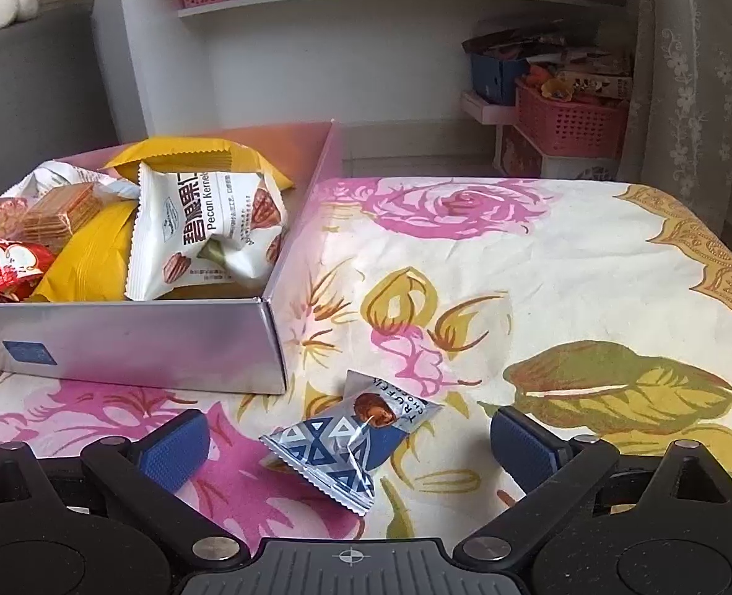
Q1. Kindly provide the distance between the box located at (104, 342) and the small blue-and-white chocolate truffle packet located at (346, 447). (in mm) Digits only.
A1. 104

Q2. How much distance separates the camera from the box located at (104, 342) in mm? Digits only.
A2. 160

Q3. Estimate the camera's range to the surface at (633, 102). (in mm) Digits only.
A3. 622

